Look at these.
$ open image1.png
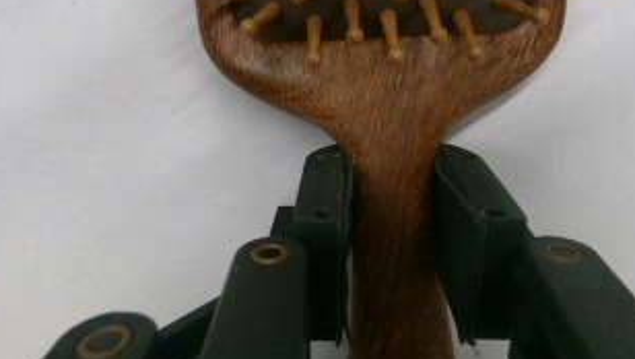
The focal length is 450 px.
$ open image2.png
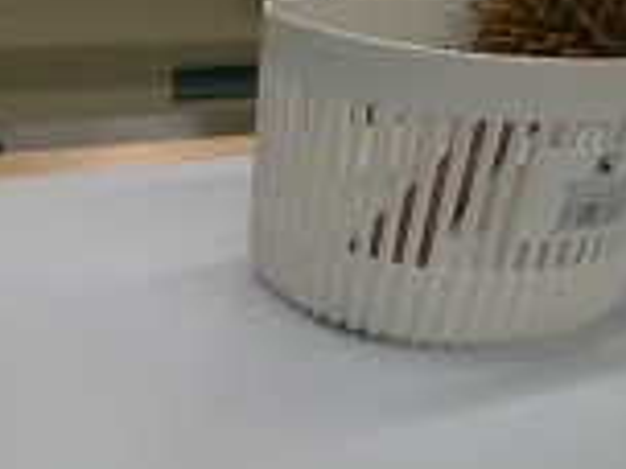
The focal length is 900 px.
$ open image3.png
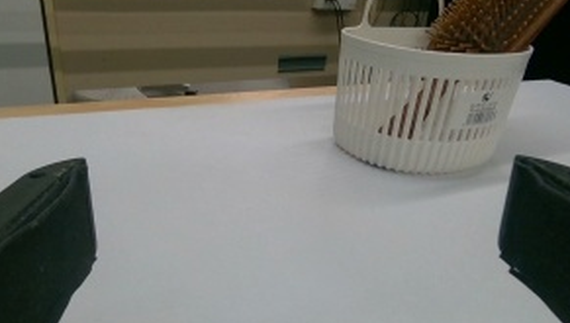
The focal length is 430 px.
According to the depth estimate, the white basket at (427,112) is 33 cm from the camera.
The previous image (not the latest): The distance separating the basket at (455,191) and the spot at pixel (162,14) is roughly 133 cm.
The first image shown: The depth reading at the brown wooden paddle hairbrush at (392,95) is 9 cm.
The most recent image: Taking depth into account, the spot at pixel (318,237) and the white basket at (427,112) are 14 cm apart.
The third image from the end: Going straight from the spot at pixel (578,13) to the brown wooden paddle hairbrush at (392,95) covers 6 cm.
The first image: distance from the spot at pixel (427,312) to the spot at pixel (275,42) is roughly 6 cm
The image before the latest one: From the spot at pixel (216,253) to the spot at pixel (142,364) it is 10 cm.
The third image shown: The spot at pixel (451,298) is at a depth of 23 cm.
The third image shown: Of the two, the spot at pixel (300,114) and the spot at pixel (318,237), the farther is the spot at pixel (300,114).
